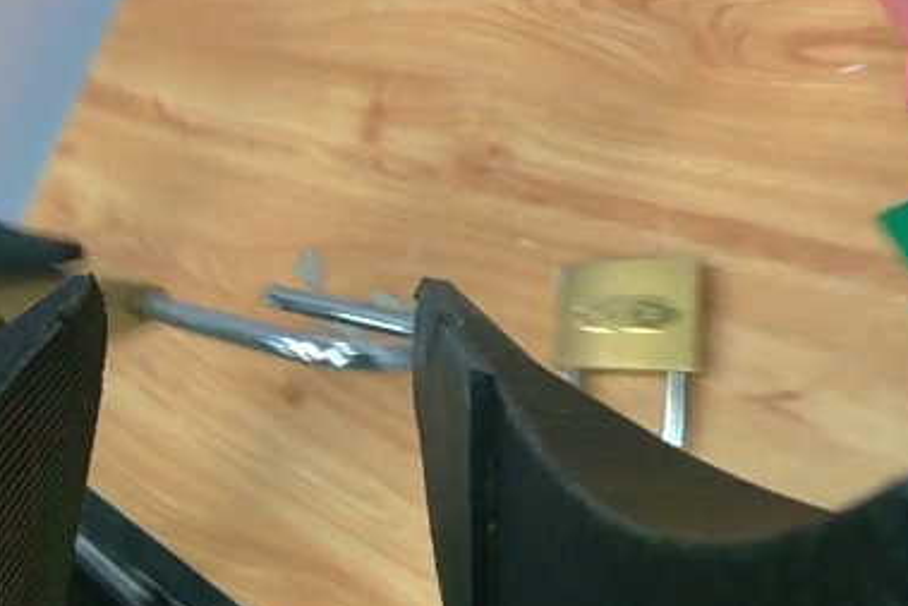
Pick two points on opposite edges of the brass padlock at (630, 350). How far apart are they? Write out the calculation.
Real size ~ 6.4 cm
Edges: (557, 350), (700, 350)
Size in the image = 700 - 557 = 143 px
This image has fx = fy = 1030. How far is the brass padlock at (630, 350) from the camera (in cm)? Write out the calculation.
Distance = focal length * real size / size in the image = 1030 * 6.4 / 143 = 46.1 cm
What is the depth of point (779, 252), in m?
0.441
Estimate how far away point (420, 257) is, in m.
0.563
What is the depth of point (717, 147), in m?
0.476
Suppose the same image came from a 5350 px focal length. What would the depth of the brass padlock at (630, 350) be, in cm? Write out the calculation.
Distance = focal length * real size / size in the image = 5350 * 6.4 / 143 = 239.4 cm
